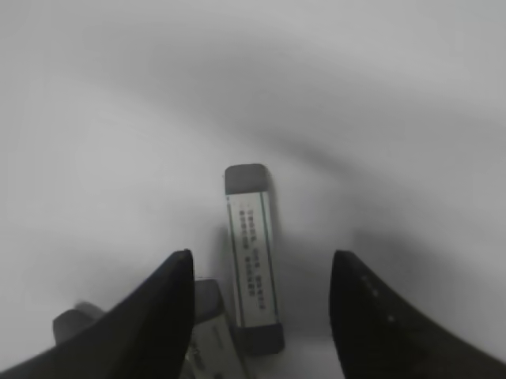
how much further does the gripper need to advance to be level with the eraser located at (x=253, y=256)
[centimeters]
Approximately 2.2 cm.
